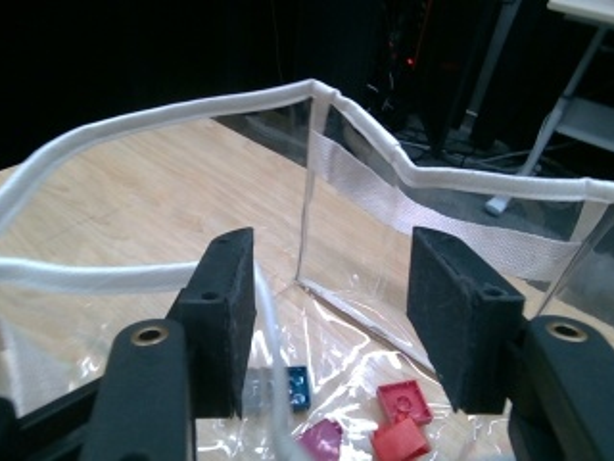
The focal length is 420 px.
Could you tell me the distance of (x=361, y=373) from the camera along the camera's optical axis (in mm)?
337

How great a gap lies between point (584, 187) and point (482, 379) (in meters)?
0.162

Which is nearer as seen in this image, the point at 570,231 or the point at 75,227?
the point at 570,231

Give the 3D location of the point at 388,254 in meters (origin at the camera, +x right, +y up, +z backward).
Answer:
(0.086, -0.026, -0.445)

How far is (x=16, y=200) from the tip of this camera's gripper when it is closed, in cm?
12.8

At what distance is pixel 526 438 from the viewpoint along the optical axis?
6.5 cm

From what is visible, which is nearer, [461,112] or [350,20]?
[350,20]

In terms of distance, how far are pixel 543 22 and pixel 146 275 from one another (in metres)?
1.956

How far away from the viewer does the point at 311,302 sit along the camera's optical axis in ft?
1.266

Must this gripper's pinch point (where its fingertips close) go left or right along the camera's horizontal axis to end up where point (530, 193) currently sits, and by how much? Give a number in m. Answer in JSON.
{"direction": "right", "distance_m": 0.098}

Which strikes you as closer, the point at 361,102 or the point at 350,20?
the point at 350,20

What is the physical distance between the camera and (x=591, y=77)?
1.619 meters

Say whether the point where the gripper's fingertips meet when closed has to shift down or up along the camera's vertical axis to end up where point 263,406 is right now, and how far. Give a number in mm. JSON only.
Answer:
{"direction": "down", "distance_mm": 123}

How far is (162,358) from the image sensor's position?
61mm

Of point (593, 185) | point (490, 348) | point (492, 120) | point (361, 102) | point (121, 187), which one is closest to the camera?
point (490, 348)

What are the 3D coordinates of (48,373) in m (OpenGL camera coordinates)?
(-0.099, -0.055, -0.157)

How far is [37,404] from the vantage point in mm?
147

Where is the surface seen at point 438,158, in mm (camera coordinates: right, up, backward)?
(580, 318, -1854)

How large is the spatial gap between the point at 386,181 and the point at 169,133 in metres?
0.432

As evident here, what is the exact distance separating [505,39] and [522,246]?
186.3 centimetres

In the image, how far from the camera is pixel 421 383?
336mm

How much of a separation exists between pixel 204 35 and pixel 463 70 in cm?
94.5

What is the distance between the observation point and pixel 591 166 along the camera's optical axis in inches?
72.47

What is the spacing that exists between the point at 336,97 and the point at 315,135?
0.033 metres

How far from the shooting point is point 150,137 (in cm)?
57.7

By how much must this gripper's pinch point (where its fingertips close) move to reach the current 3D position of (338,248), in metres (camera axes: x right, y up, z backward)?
(0.027, -0.013, -0.332)

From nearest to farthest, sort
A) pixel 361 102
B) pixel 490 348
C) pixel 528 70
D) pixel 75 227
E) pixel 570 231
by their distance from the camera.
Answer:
pixel 490 348 < pixel 570 231 < pixel 75 227 < pixel 361 102 < pixel 528 70
